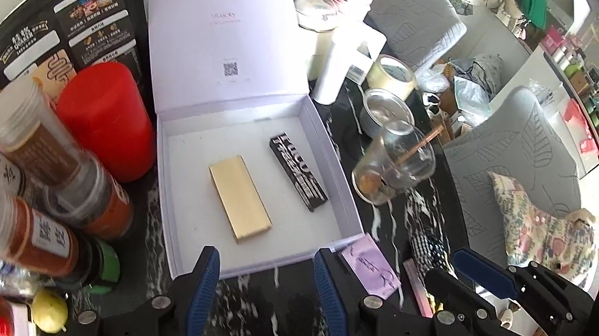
Query: A caption banner slides in from one edge of the photo. From which edge, bottom or top, must it come to cover the small lilac card seen at x=370, y=270 before the gold rectangular block seen at x=239, y=203?
Result: bottom
Query: A list of the two items meant to run from right to left was accidentally written left to right. Which item heads that mistaken list, the small lilac card seen at x=370, y=270 or the gold rectangular block seen at x=239, y=203?
Result: the gold rectangular block
Query: A graduated filter darkens the photo progressively toward its bottom edge. Which of the gold rectangular block seen at x=239, y=203 or the small lilac card seen at x=370, y=270 gets darkened more?
Result: the small lilac card
Query: When shrinking the frame from the left edge only, which survives the crop longest, the gold rectangular block seen at x=239, y=203 or the small lilac card seen at x=370, y=270?
Result: the small lilac card
